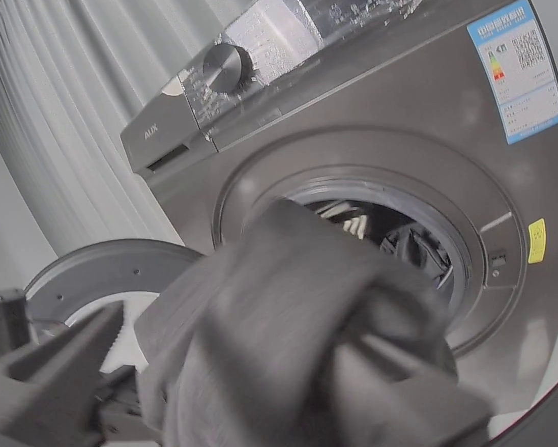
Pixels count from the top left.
The surface at (247, 127) appears at a camera distance of 30.2 centimetres.
Weighing the surface at (307, 110) against the surface at (26, 96) for camera distance, the nearer is the surface at (307, 110).
The distance between the lens and the surface at (417, 80) is 21.1 centimetres.
The distance between the lens and the surface at (26, 43) is 100.9 centimetres.
Between the surface at (234, 44) and the surface at (354, 52), the one closer to the camera is the surface at (354, 52).
